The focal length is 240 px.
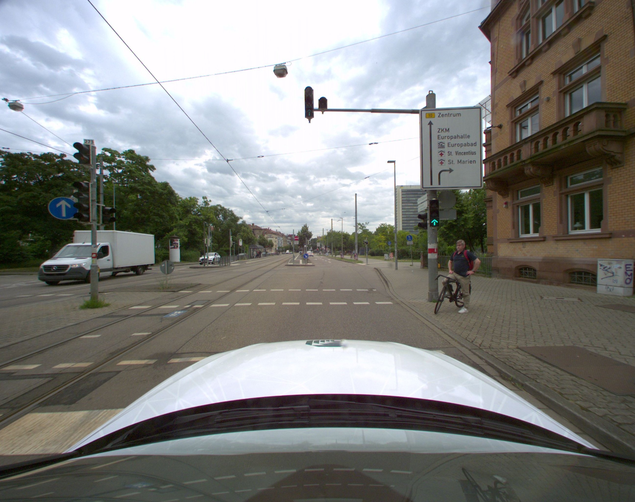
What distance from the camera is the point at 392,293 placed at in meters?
9.01

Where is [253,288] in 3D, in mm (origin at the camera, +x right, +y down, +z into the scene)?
(-2906, 1633, 10147)

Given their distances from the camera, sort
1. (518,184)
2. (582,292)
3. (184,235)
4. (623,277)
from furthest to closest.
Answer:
(184,235) > (518,184) > (582,292) > (623,277)

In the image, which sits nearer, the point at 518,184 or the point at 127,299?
the point at 127,299

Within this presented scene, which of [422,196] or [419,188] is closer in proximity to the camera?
[419,188]

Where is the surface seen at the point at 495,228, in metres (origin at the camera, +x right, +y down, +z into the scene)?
(8.60, -1.06, 11.78)

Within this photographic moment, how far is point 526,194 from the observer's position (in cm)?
1236

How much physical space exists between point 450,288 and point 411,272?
9905 millimetres

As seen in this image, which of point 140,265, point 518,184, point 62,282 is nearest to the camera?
point 518,184

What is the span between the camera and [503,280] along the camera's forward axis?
1087 centimetres

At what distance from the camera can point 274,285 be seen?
10.9 meters

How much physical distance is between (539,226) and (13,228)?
125 ft

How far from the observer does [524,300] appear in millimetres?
6772

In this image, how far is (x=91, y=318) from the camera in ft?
18.5

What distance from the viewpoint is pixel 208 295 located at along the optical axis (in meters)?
8.66

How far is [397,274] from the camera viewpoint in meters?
15.1

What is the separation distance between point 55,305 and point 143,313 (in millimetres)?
3345

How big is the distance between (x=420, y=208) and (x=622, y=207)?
5640 mm

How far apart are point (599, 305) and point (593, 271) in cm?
277

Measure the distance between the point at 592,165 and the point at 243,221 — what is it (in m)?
66.4

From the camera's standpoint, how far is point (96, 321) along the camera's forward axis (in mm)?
5360

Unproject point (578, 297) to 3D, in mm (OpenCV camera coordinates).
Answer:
(7287, 1330, 6749)

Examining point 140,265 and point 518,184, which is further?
point 140,265
